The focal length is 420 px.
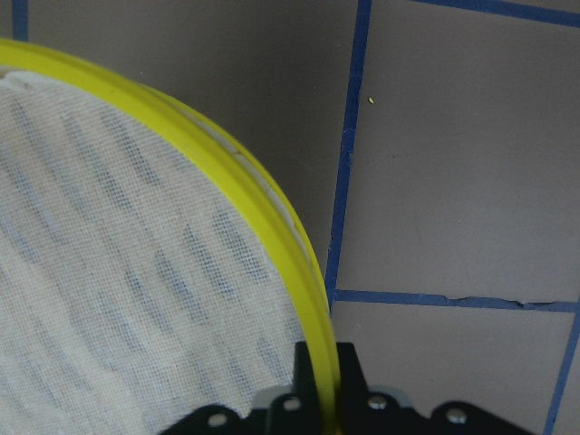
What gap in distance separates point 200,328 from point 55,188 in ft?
0.239

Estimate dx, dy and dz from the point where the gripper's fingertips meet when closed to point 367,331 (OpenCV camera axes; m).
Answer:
(0.053, 0.040, 0.204)

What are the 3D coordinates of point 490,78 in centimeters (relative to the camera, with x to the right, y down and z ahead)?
(15.4, -10.8, 32.5)

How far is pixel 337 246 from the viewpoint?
34.4cm

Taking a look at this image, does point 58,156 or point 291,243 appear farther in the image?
point 58,156

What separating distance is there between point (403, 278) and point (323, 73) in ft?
0.587

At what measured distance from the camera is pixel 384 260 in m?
0.351

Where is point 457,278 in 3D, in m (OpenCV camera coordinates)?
(0.141, 0.052, 0.361)

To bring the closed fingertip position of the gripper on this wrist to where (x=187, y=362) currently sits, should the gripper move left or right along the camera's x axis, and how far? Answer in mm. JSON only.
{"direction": "left", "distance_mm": 53}

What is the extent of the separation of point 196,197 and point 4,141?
6.8cm

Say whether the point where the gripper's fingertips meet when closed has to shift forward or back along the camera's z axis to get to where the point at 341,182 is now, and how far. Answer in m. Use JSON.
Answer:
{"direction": "forward", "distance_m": 0.172}

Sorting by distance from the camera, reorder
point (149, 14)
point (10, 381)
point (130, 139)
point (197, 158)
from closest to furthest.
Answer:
point (197, 158) → point (130, 139) → point (10, 381) → point (149, 14)

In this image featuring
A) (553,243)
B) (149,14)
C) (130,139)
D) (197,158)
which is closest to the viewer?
(197,158)

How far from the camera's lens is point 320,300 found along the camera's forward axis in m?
0.123

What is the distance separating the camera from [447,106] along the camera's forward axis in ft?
1.072

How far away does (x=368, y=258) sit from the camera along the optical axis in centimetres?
34.9

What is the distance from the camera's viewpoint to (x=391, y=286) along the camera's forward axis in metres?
0.357

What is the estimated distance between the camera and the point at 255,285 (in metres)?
0.152

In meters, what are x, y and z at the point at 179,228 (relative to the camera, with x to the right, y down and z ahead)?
(-0.040, 0.004, 0.152)

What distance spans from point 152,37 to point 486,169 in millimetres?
273

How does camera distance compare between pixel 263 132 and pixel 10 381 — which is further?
pixel 263 132

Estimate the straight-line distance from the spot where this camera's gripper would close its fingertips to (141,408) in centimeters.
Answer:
7.6

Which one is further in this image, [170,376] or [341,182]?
[341,182]

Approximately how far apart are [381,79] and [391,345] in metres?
0.223

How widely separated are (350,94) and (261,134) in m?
0.073

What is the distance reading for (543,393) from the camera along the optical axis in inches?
15.60

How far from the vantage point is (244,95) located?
31.0 centimetres
